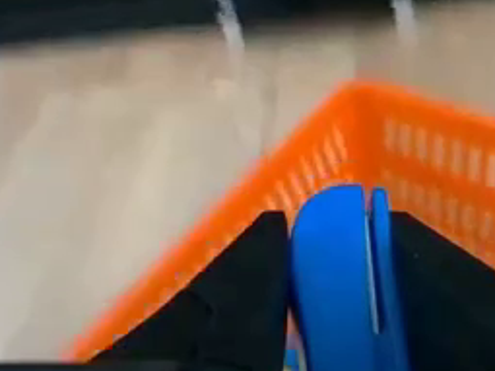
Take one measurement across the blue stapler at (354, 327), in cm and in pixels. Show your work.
Real size ≈ 1.4 cm
Edge pixels: (302, 334), (402, 321)
Apparent size = √((402 − 302)² + (334 − 321)²) = 101 px
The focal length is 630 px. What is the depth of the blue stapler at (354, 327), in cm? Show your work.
Distance from the camera = focal length × real size / apparent size = 630 × 1.4 / 101 = 8.7 cm
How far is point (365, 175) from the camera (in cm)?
26.6
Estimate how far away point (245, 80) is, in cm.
37.8
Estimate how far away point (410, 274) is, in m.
0.085
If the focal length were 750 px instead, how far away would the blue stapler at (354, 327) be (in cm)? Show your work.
Distance from the camera = focal length × real size / apparent size = 750 × 1.4 / 101 = 10.4 cm
